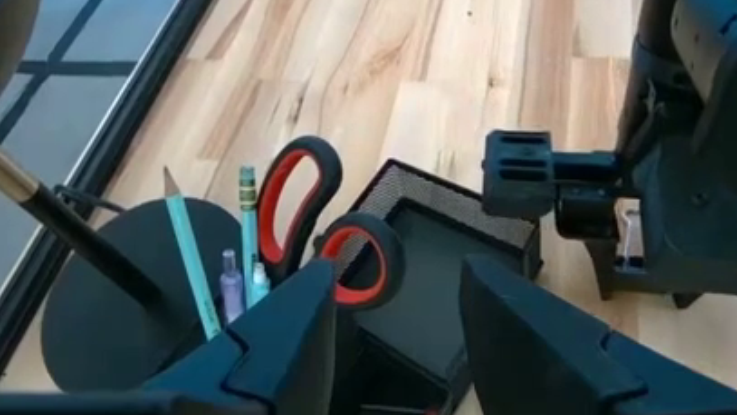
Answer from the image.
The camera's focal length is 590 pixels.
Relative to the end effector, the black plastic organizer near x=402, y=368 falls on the right.
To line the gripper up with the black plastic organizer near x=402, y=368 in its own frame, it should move 21 millimetres right and 158 millimetres down.
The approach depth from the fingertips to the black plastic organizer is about 182 millimetres.
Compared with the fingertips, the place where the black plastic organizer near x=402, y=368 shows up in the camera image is lower.
